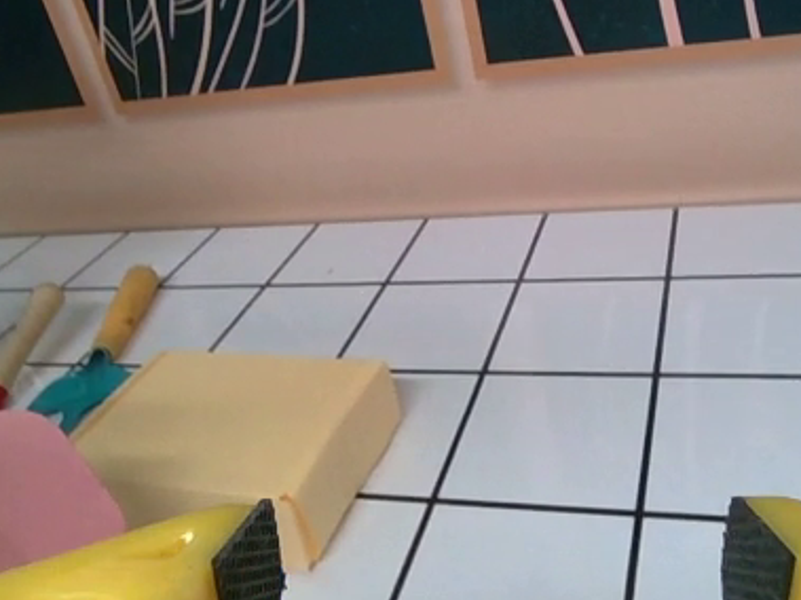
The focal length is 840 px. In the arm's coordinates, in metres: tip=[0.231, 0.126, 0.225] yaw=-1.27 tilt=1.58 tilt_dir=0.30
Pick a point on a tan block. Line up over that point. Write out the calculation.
Tan block: pixel (208, 429)
Going straight down, the gripper lands: below the picture
Error right in the picture ≈ -0.177 m
Error up in the picture ≈ 0.265 m
Picture right, in the arm's axes = (cos(yaw), sin(yaw)) = (cos(-1.27), sin(-1.27)) = (0.296, -0.955)
Picture up, in the arm's axes = (-sin(yaw), cos(yaw)) = (0.955, 0.296)
Move = error right * picture right + error up * picture up = -0.177 * (0.296, -0.955) + 0.265 * (0.955, 0.296) = (0.201, 0.247) m
Target = tip + move = (0.231, 0.126) + (0.201, 0.247) = (0.432, 0.373) m
Distance to move = sqrt(0.201^2 + 0.247^2) = 0.318 m
Lined up before moving (within 0.02 m)? 0.318 >= 0.02, so no
